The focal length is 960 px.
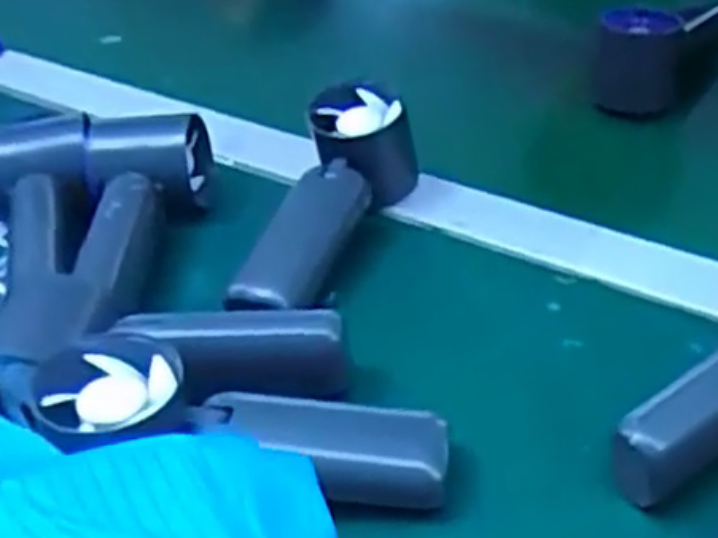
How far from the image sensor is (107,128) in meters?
0.549

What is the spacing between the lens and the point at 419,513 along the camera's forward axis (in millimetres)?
369

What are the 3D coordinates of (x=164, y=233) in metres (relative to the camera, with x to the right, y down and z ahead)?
(-0.102, -0.019, 0.536)

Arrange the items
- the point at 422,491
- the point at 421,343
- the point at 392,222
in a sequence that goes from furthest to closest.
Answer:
the point at 392,222 → the point at 421,343 → the point at 422,491

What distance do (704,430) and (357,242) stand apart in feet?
0.713

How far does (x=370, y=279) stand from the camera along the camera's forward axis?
49.8cm

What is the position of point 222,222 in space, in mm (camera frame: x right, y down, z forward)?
(-75, -26, 554)

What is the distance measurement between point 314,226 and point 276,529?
272mm

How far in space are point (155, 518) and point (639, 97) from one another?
1.541 ft

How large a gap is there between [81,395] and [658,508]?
0.735 feet

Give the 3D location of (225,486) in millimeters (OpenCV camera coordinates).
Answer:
(-33, 55, 255)

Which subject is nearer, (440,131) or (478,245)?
(478,245)

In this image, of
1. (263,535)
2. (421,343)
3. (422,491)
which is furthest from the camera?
(421,343)

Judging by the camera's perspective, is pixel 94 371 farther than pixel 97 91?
No

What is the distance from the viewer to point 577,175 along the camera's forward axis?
1.243 meters

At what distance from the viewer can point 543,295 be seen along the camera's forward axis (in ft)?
1.527

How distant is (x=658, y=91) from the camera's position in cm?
60.9

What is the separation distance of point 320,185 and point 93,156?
130 mm

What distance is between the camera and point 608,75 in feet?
2.051

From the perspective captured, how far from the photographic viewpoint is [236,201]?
0.574 meters

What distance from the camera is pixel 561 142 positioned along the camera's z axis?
1219 mm

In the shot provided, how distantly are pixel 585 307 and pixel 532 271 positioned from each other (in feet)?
0.126

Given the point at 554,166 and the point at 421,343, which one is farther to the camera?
the point at 554,166
